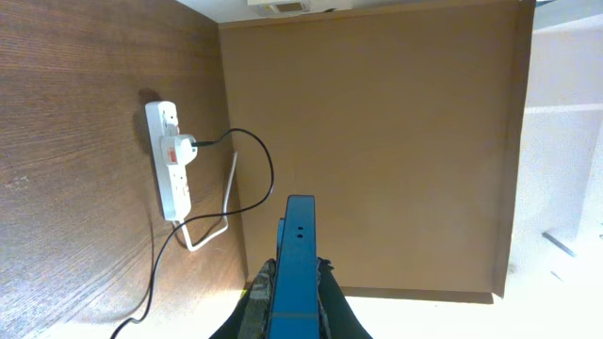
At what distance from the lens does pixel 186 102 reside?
635 millimetres

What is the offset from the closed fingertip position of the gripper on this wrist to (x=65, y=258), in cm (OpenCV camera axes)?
(-26.1, 6.4, 23.9)

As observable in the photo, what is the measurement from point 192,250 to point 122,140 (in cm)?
29.3

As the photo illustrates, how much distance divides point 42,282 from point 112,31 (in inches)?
13.04

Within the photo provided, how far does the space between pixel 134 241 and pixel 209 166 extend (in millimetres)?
315

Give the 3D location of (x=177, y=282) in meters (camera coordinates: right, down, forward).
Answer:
(-0.235, 0.212, 0.572)

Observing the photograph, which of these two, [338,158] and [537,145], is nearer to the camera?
[338,158]

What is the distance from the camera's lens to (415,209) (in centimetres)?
89.0

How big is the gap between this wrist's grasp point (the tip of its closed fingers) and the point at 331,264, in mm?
927

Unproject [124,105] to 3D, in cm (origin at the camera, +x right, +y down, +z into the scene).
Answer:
(-26.0, -9.4, 44.5)

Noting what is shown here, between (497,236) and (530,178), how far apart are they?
158.8 centimetres

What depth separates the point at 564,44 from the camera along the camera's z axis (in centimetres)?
136.5

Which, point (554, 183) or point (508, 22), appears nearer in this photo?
point (508, 22)

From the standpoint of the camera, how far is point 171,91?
581mm

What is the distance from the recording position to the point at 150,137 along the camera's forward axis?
1.651ft

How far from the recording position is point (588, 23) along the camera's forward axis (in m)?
1.313

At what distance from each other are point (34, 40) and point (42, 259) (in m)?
0.224

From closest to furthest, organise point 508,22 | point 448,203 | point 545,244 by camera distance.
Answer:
point 508,22 < point 448,203 < point 545,244

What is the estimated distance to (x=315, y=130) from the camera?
2.851 feet

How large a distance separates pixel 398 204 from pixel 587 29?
50.51 inches

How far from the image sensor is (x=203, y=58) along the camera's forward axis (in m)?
0.734

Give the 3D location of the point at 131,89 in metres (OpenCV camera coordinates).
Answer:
(-0.259, -0.122, 0.461)

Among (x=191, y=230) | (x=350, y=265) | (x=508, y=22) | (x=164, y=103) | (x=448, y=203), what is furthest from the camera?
(x=350, y=265)

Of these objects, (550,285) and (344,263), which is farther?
(550,285)

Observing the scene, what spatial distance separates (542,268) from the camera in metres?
2.313

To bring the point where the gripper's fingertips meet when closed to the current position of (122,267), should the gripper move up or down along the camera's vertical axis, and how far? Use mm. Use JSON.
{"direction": "down", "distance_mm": 103}

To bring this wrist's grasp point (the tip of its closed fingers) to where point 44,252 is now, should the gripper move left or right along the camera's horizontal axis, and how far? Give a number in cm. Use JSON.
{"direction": "left", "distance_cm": 26.4}
